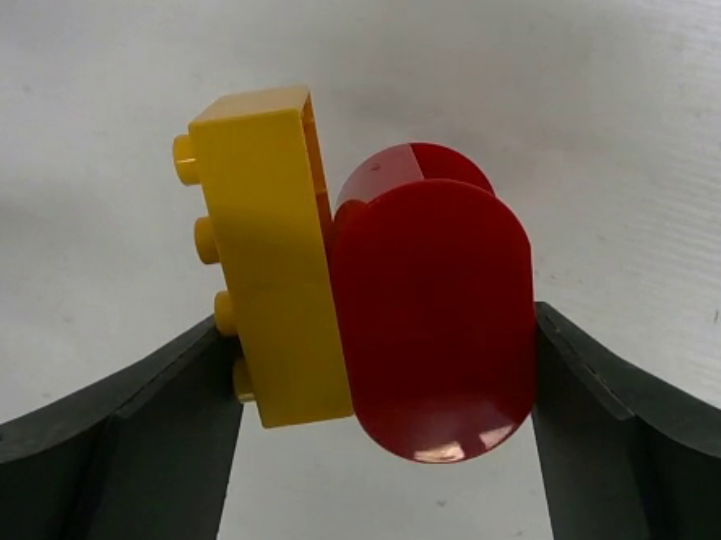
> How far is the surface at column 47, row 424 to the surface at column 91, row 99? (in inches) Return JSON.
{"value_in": 7.9}
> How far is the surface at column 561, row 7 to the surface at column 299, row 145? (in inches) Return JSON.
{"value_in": 4.6}
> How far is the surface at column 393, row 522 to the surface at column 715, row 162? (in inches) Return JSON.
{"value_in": 7.5}
